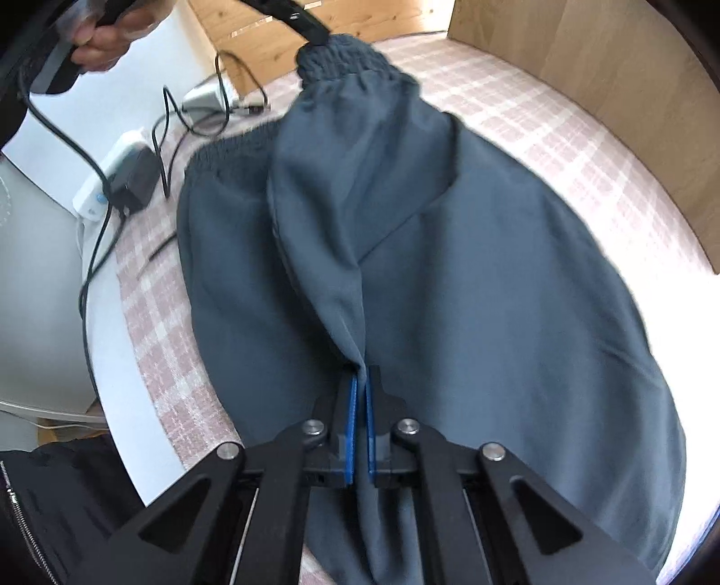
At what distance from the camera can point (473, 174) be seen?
0.477 feet

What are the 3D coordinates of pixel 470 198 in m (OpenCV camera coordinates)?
(0.062, -0.058, 0.140)

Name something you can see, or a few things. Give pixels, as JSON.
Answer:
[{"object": "black adapter", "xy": [134, 179]}, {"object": "waistband", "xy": [346, 59]}, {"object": "white power strip", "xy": [91, 198]}]

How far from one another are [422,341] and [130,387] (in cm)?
22.2

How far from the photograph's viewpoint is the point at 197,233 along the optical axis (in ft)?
0.49

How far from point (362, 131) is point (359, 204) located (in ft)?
0.19

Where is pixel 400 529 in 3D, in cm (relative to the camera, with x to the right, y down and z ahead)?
(1.9, 10.5, 9.5)

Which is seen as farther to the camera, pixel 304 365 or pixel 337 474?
pixel 304 365

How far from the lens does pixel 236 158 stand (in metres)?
0.17

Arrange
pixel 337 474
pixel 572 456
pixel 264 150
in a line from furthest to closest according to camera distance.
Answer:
pixel 264 150, pixel 572 456, pixel 337 474

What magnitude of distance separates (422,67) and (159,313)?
0.40 m

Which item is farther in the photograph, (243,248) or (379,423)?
(243,248)

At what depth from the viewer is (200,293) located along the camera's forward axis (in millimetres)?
144

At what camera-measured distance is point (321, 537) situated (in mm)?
99

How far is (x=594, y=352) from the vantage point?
0.384 feet

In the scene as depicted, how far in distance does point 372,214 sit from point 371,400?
0.321 feet

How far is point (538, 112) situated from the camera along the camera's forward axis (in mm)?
212

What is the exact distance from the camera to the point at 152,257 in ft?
0.63
